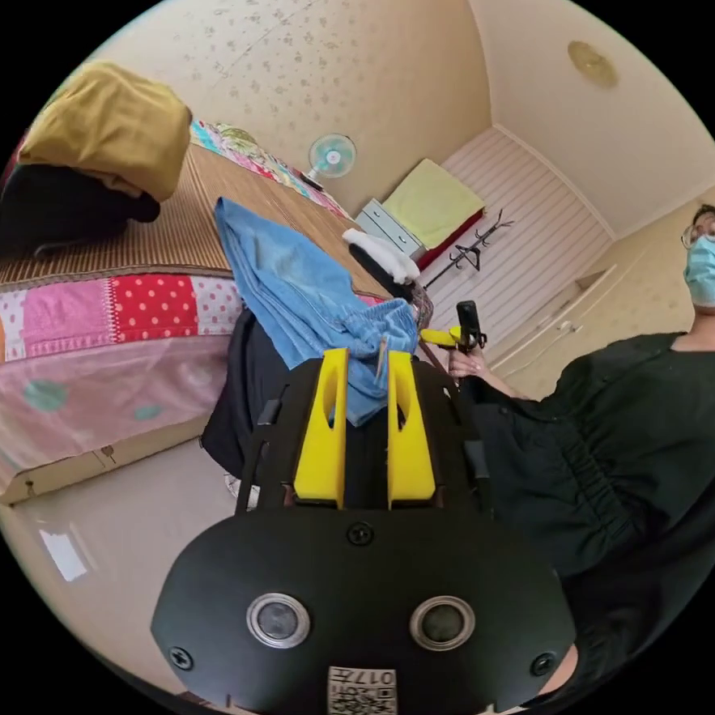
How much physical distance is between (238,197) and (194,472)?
83.1 cm

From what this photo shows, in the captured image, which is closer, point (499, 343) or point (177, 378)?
point (177, 378)

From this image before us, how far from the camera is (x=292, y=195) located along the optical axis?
0.88 m

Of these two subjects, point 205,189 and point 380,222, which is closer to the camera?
point 205,189

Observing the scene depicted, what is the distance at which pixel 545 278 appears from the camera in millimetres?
2105

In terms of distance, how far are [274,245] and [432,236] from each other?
243.6 centimetres

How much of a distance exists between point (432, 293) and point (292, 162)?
2.18 metres

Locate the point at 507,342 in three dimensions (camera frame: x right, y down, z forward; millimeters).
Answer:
(1800, -185, 2368)

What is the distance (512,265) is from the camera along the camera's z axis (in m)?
2.26

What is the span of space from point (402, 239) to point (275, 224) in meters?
2.23

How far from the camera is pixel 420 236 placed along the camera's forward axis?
2.35 metres

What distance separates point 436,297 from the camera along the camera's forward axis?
2.77 meters

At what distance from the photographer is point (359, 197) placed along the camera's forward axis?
226.6cm

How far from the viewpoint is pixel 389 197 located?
2.47 meters

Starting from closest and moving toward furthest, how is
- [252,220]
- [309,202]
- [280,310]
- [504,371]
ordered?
[280,310] → [252,220] → [309,202] → [504,371]

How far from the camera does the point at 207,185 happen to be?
0.40 m

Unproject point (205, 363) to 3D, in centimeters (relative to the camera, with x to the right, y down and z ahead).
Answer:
(-24.0, 0.9, 31.5)

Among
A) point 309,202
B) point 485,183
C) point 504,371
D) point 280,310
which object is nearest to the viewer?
point 280,310

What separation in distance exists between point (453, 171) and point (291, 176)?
94.67 inches

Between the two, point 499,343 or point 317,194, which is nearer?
point 317,194

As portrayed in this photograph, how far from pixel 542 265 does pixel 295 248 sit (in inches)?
119.50

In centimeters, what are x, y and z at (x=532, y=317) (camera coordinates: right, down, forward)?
(215.8, -50.4, 227.2)

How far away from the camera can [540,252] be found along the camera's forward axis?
205.3 cm
